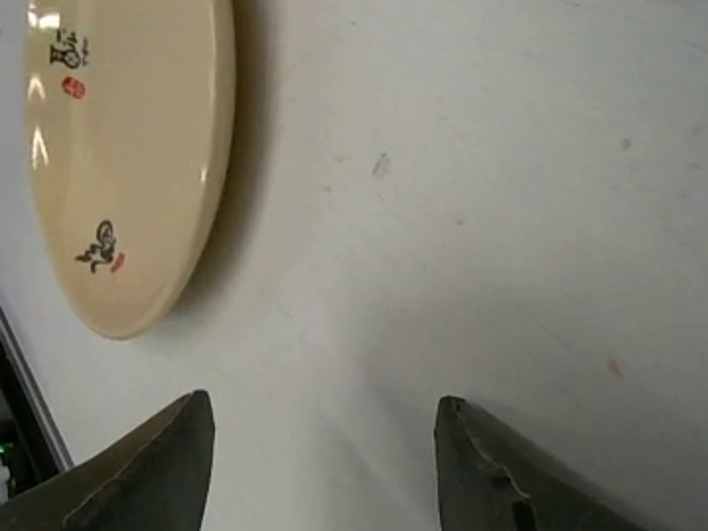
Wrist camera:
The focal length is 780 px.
[request] Estimate the distance from the camera to the spot at (60, 58). Give it in mm. Format: JSON
[reply] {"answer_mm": 291}
[request] Estimate depth: the spot at (691, 425). Give it in mm. Format: JSON
[reply] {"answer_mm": 110}
[request] The spot at (551, 4) vs the spot at (245, 10): is the first one nearer the camera? Format: JSON
[reply] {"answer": true}
[request] What's the z-distance of the spot at (91, 389) from the camera, in mm? Format: JSON
[reply] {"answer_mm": 311}
[request] I want the depth gap: how far behind the spot at (454, 466) is the spot at (286, 168), in mm? Format: JSON
[reply] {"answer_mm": 67}
[request] Calculate the distance from the spot at (286, 168) to the spot at (691, 425). Give it in mm. Format: JSON
[reply] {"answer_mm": 115}
[request] Between the spot at (245, 10) and the spot at (454, 466), how far is it, in mm? Format: JSON
[reply] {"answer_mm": 134}
